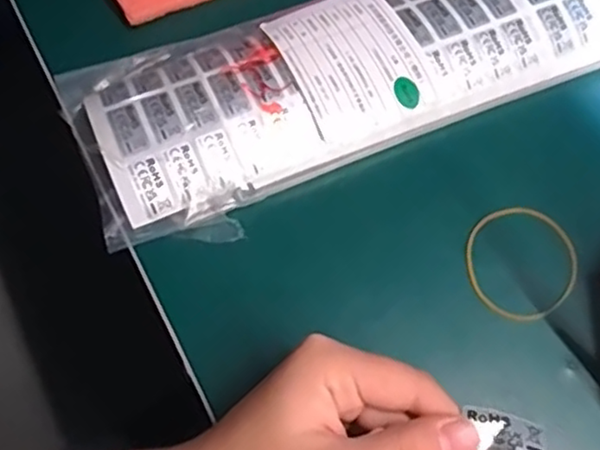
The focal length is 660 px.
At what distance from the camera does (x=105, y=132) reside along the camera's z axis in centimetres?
34.7

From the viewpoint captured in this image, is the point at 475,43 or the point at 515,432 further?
the point at 475,43

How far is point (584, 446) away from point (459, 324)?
0.078 metres

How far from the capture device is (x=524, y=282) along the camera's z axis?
342mm

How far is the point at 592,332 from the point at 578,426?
0.153ft

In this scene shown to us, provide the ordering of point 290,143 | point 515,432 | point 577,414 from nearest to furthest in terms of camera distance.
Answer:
point 515,432 → point 577,414 → point 290,143

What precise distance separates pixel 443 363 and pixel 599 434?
78 mm

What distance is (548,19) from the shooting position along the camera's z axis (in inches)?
15.09

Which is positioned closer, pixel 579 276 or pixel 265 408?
pixel 265 408

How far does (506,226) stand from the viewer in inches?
13.96

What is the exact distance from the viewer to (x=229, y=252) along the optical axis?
35.2cm

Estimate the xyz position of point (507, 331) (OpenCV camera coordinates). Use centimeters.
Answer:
(10.5, 5.3, 33.4)

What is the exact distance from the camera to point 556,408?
320mm

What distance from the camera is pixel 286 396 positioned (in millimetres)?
255

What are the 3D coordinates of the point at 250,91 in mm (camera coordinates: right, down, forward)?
(-27, -73, 358)

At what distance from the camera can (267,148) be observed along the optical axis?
1.171 feet

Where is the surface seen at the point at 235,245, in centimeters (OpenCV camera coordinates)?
(-3.4, 1.1, 35.3)

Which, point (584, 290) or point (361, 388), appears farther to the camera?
point (584, 290)

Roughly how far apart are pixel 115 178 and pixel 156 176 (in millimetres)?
21

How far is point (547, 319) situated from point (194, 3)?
0.282 meters

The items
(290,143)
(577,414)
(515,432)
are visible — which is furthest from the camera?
(290,143)

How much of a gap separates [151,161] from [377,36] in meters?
0.146

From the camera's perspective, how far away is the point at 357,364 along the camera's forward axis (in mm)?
256
